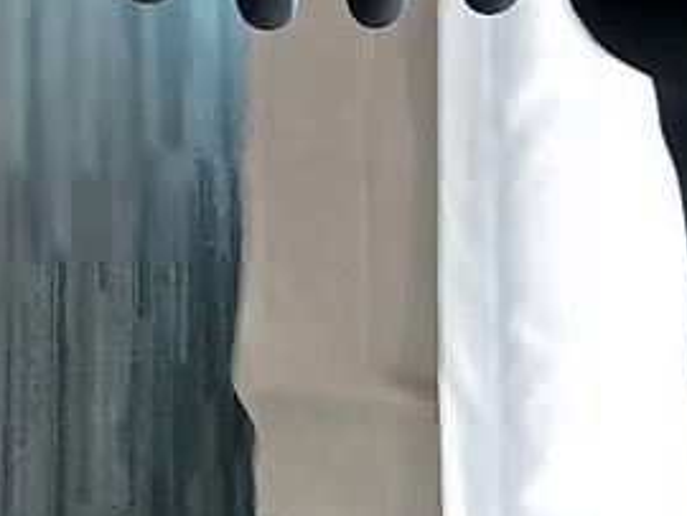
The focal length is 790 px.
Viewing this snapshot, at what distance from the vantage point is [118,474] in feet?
2.90

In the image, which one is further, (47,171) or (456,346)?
(47,171)

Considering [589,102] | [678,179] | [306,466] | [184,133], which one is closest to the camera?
[678,179]

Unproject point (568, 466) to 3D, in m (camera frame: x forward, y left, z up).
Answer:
(0.514, -0.144, -0.132)

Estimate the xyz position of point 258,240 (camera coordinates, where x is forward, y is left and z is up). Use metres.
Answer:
(0.621, 0.066, 0.015)

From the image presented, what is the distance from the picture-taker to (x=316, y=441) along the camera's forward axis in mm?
596

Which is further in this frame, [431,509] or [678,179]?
[431,509]

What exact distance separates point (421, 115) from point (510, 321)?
15.9 cm

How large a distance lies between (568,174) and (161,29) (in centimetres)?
58.7

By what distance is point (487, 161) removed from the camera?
1.716 ft

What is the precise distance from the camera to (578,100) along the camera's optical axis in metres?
0.51

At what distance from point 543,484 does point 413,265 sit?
0.17 metres

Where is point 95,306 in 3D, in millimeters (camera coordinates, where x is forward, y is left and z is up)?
(850, 259, -49)

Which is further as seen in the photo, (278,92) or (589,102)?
(278,92)

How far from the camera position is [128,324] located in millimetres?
888

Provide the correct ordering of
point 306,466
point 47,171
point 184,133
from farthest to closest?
point 184,133 → point 47,171 → point 306,466

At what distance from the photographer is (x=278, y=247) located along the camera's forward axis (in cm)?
61.2

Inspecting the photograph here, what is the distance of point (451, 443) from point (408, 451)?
4.1 centimetres

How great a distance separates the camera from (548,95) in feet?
1.66

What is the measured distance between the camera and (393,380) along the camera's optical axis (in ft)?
1.86

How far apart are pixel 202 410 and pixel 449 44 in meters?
0.61

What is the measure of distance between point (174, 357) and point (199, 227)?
15.7cm

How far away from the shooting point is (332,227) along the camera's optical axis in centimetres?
59.1
